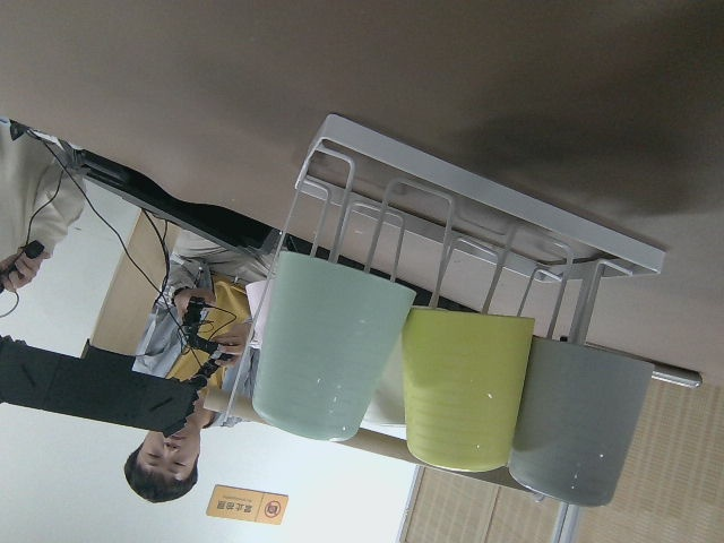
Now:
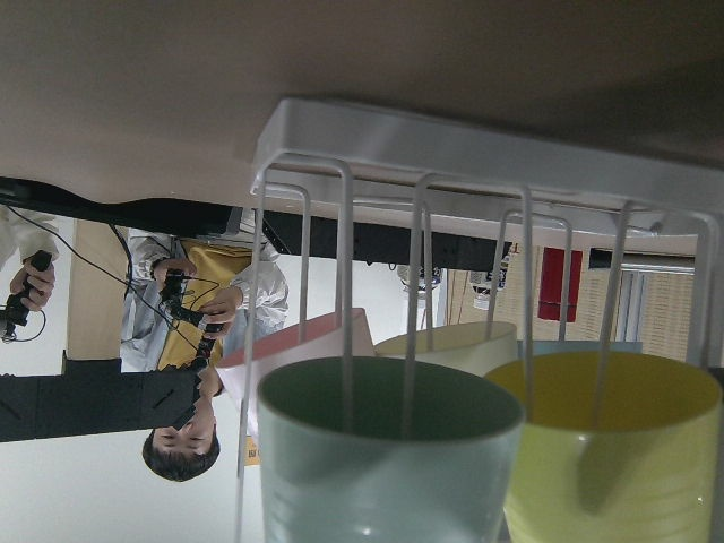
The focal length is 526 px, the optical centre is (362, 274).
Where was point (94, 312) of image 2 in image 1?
[125, 311]
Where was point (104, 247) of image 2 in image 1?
[149, 255]
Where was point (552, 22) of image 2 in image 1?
[434, 88]
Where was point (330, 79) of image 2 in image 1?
[352, 105]
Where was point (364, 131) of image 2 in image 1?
[365, 137]
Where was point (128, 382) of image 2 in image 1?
[135, 381]
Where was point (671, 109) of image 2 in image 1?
[505, 147]
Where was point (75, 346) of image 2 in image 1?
[100, 336]
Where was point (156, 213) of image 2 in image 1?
[213, 219]
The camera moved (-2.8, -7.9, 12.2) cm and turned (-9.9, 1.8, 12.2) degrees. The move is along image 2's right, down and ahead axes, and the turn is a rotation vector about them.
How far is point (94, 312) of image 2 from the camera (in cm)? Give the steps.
Same point in image 1: (125, 311)
Lens distortion: small
Corrected for the turn = (125, 311) rotated by (9.9, -1.8, -12.2) degrees = (110, 272)
Shift in y = 272 - 312 = -40 px
Pixels from centre = 272 - 274 = -2 px
Depth = (focal length * move down - pixels from centre * move ahead) / shift = (526 * (-7.9) - (-2) * 12.2) / (-40) = (-4155.4 - (-24.4)) / (-40) = -4131 / (-40) = 103.3 cm
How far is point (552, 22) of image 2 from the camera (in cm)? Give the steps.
Same point in image 1: (434, 88)
Lens distortion: small
Corrected for the turn = (434, 88) rotated by (9.9, -1.8, -12.2) degrees = (368, -31)
Shift in x = 368 - 552 = -184 px
Pixels from centre = 368 - 362 = 6 px
Depth = (focal length * move right - pixels from centre * move ahead) / shift = (526 * (-2.8) - 6 * 12.2) / (-184) = (-1472.8 - 73.2) / (-184) = -1546 / (-184) = 8.4 cm
